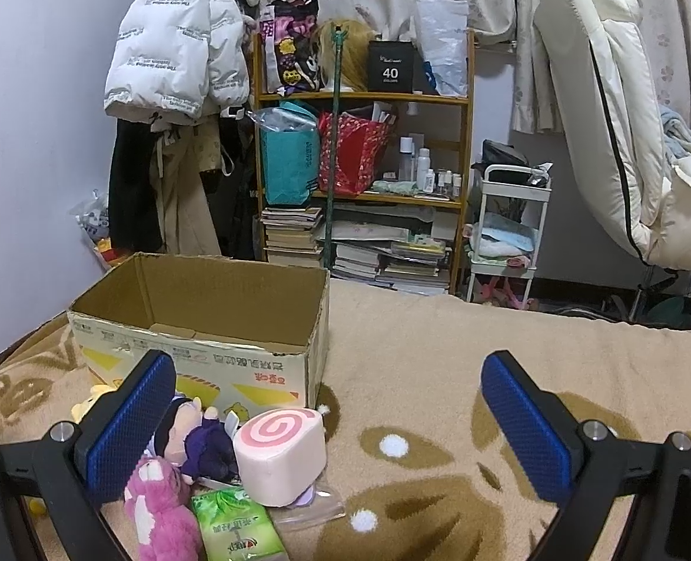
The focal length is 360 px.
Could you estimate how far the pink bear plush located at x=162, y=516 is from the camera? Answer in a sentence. The range from the camera to the pink bear plush located at x=162, y=516 is 19.6 cm.
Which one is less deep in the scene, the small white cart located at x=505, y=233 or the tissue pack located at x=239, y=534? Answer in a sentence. From the camera's viewpoint, the closer of the small white cart located at x=505, y=233 and the tissue pack located at x=239, y=534 is the tissue pack.
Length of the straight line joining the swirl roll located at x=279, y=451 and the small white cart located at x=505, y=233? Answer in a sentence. The direct distance between the swirl roll located at x=279, y=451 and the small white cart located at x=505, y=233 works out to 97.5 cm.
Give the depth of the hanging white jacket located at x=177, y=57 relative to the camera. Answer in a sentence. The hanging white jacket located at x=177, y=57 lies at roughly 74.3 cm from the camera.
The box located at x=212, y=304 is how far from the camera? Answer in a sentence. The camera sees the box located at x=212, y=304 at a depth of 42.1 cm.
